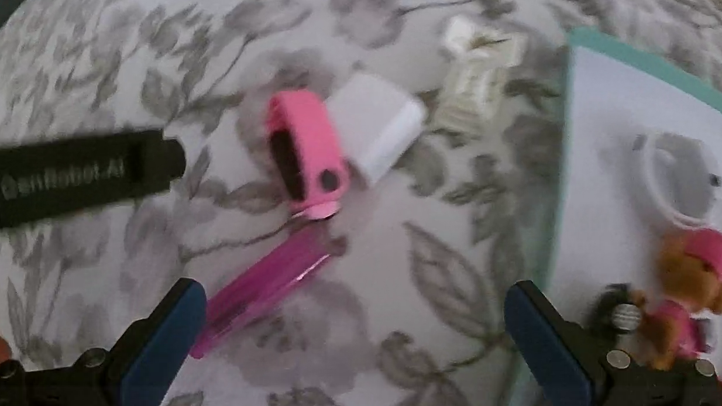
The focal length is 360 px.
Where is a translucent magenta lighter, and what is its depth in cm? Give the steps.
Position in the image: (288, 264)
Edges: (244, 271), (273, 307)
Size in pixels = sqrt((273 - 244)**2 + (307 - 271)**2) = 46 px
Actual size ~ 2.0 cm
Depth = focal length * actual size / size in pixels = 360 * 2.0 / 46 = 15.7 cm
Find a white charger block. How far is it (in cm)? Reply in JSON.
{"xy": [376, 119], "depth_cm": 15.6}
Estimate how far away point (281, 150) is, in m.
0.171
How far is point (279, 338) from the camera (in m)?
0.147
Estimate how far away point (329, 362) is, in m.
0.141
